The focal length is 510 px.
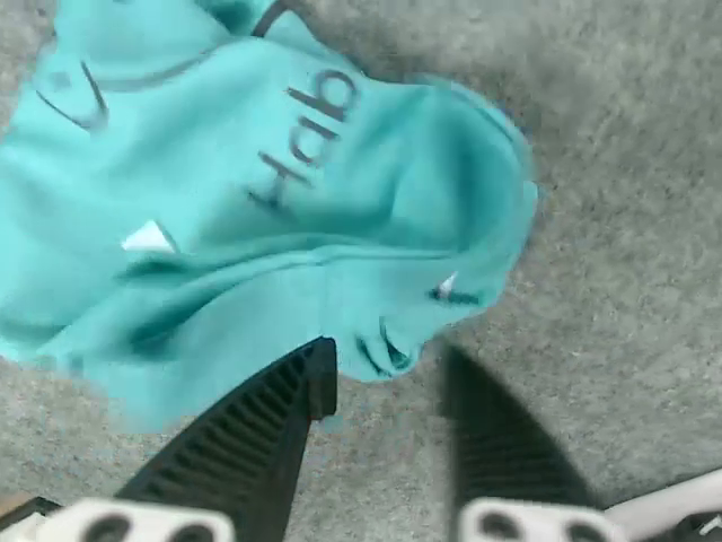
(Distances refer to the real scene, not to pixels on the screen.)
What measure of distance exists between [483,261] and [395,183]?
43mm

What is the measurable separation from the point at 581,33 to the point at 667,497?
0.214 metres

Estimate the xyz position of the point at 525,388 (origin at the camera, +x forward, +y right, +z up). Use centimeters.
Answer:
(23.1, 6.9, -5.3)

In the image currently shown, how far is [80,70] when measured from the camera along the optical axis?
6.62 inches

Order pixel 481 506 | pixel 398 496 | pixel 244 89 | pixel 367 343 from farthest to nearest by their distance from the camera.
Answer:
pixel 398 496, pixel 367 343, pixel 244 89, pixel 481 506

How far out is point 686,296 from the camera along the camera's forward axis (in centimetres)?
21.6

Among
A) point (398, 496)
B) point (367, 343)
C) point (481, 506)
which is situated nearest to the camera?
point (481, 506)

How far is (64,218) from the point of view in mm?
184

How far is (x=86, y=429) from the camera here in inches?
9.22

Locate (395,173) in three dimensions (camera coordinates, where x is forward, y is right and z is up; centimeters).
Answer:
(18.3, 0.8, 3.5)

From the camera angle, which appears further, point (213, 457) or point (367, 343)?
point (367, 343)

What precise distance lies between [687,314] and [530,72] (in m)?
0.124

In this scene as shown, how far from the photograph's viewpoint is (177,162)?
0.180 m

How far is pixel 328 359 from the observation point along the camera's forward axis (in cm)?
12.3

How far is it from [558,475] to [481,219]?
0.353 feet

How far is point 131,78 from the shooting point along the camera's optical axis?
16.9 centimetres

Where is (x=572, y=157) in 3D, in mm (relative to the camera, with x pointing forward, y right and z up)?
(193, 76, 43)

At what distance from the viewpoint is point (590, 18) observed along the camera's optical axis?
17.6 centimetres

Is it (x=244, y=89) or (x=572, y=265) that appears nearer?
(x=244, y=89)

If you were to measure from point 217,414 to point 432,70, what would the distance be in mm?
138

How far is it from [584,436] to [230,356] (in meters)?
0.169

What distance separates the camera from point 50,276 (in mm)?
190

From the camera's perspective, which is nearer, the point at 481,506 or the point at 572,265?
the point at 481,506
